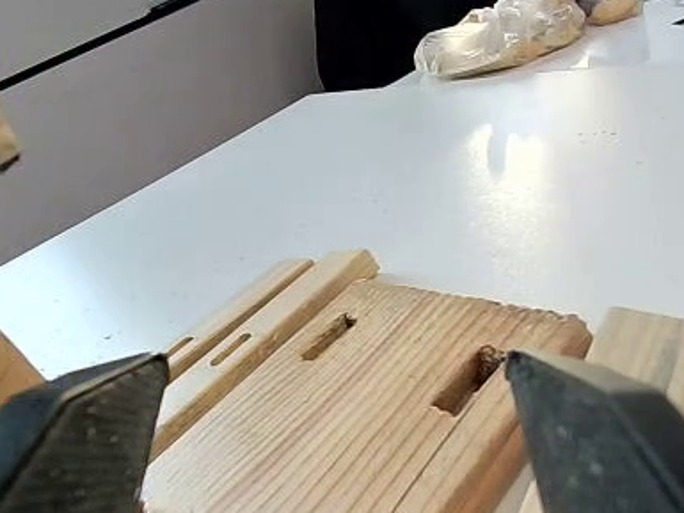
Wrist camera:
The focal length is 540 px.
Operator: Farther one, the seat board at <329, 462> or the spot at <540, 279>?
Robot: That would be the spot at <540, 279>.
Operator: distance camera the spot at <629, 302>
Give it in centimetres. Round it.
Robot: Approximately 24 centimetres.
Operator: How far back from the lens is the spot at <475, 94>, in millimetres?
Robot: I'd say 618 millimetres.
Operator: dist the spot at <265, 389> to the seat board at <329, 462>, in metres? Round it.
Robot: Roughly 0.07 metres.
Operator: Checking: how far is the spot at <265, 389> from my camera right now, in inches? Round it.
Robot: It's about 10 inches away.
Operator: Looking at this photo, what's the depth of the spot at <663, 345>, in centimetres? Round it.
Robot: The spot at <663, 345> sits about 19 centimetres away.
